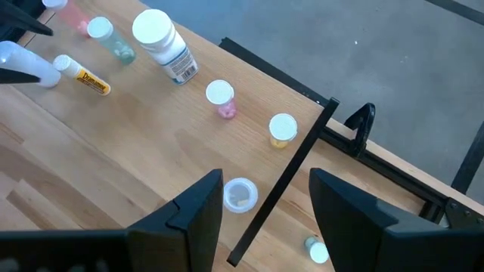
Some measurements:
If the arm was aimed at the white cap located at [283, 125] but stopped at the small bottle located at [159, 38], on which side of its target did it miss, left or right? left
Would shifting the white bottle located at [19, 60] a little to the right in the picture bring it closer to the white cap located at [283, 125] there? yes
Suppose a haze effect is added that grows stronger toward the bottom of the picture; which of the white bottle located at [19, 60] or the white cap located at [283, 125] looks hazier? the white cap
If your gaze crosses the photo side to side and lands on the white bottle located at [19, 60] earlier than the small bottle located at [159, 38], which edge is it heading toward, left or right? right
